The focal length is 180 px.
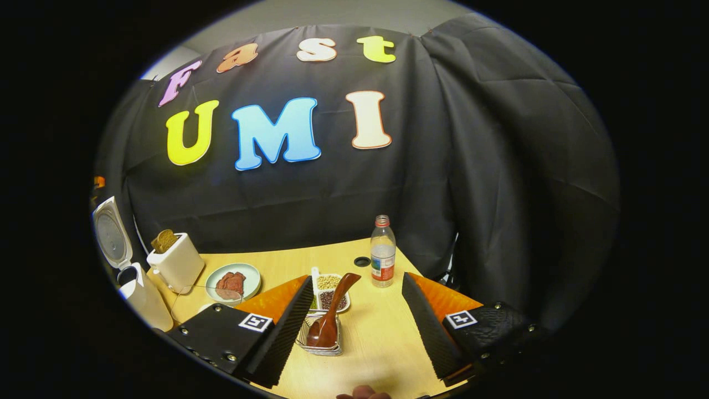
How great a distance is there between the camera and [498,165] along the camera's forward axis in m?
0.49

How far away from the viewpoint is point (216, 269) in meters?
0.47

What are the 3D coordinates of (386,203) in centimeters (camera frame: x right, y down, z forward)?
(13.1, 0.1, 74.5)

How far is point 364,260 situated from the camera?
54.2 centimetres

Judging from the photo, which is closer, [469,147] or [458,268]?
[469,147]

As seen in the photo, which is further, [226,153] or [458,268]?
[458,268]

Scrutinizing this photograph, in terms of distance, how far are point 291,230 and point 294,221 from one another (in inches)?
1.84

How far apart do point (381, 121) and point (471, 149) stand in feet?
1.26

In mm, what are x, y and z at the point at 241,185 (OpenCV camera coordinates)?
(-451, -75, 596)

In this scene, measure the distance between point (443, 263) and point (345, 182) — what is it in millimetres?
606

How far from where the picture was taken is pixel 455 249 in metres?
0.69

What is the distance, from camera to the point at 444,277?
0.74 meters

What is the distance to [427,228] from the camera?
0.72m

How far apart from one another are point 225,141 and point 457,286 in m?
1.23

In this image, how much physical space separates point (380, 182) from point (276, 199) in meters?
0.42

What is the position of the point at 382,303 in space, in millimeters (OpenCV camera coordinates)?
(63, 271, 359)

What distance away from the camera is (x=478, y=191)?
0.54 meters

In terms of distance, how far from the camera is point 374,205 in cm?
73.9

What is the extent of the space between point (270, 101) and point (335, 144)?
0.35 metres

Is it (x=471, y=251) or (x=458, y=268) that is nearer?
(x=471, y=251)

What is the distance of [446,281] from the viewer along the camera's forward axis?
72.6cm
